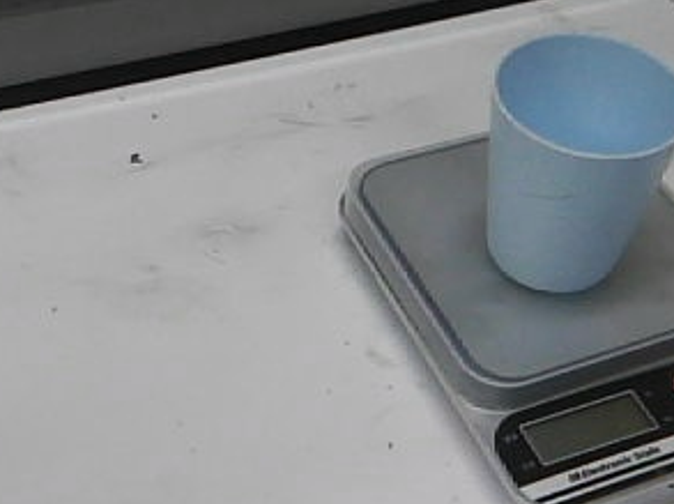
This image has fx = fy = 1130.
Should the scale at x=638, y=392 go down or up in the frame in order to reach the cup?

up

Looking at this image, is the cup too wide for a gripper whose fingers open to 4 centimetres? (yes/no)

yes

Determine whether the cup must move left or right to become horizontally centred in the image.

left

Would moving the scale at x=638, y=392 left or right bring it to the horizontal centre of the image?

left

